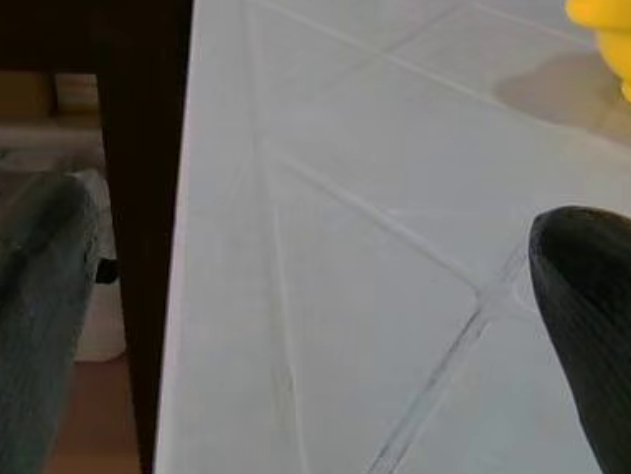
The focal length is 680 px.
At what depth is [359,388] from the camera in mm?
179

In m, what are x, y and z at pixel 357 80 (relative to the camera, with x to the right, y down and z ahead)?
(0.020, -0.076, 0.322)

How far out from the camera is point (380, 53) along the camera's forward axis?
1.151ft

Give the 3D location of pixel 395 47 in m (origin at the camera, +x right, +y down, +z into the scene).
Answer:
(0.043, -0.104, 0.361)

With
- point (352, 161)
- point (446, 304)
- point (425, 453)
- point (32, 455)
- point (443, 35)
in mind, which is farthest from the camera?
point (443, 35)

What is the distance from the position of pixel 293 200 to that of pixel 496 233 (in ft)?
0.237

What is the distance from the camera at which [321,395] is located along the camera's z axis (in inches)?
6.93

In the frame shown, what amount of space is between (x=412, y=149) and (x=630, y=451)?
206 mm

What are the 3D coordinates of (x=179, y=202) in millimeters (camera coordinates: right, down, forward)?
(-48, -12, 232)

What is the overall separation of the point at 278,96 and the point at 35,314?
0.774ft

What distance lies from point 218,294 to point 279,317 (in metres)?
0.020

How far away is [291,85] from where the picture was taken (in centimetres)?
31.0

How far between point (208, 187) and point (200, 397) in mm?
89

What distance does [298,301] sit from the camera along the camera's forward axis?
20.0cm

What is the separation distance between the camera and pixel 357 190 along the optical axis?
9.79 inches

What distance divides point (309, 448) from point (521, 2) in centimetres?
37.5

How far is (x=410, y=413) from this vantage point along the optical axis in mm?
175

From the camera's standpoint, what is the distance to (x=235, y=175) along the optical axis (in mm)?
246

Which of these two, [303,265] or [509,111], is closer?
[303,265]

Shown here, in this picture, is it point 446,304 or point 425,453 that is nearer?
point 425,453

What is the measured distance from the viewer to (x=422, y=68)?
1.121ft

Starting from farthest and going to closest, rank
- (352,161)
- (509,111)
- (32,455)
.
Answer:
(509,111)
(352,161)
(32,455)

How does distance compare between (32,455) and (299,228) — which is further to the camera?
(299,228)
